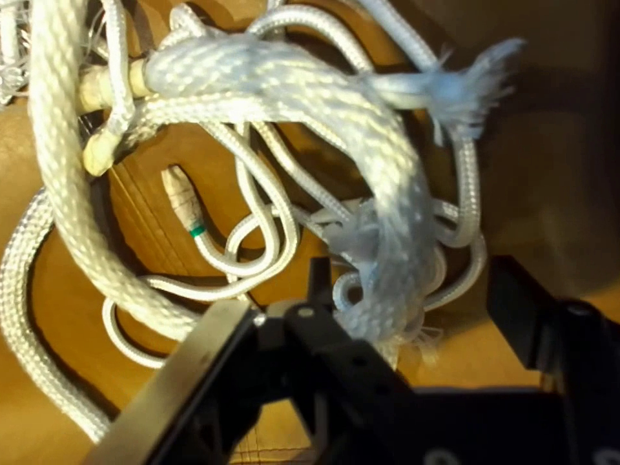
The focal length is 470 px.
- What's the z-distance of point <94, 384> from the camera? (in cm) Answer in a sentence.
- From where the picture was taken, point <94, 384> is about 29.0 centimetres away.
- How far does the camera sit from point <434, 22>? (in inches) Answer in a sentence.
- The z-distance from the camera to point <434, 22> is 6.4 inches.
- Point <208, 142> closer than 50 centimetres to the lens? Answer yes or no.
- Yes
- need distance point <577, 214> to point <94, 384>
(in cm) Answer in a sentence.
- In the real scene, point <577, 214> and point <94, 384> are separated by 27.6 centimetres, point to point.
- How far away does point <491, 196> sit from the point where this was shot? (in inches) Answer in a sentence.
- The camera sees point <491, 196> at a depth of 7.5 inches.
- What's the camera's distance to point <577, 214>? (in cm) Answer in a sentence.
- Point <577, 214> appears at a camera distance of 18.4 centimetres.
